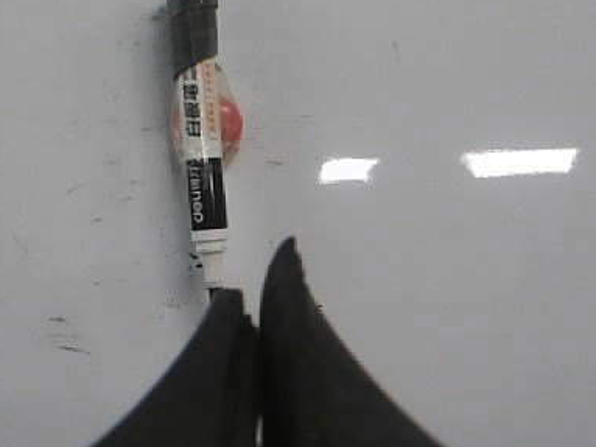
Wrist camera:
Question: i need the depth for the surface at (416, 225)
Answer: Measured from the camera, the surface at (416, 225) is 32.2 centimeters away.

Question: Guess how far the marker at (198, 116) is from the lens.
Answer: The range from the camera to the marker at (198, 116) is 28.7 centimeters.

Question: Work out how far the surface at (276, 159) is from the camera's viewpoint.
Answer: The distance between the camera and the surface at (276, 159) comes out to 31.7 centimeters.

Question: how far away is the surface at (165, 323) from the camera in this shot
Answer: The camera sees the surface at (165, 323) at a depth of 31.6 centimeters.

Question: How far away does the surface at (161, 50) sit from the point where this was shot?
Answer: Relative to the camera, the surface at (161, 50) sits at a depth of 31.2 centimeters.

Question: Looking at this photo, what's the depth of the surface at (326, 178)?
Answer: The camera depth at the surface at (326, 178) is 31.9 centimeters.

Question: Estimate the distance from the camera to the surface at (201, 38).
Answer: From the lens, the surface at (201, 38) is about 28.7 centimeters away.

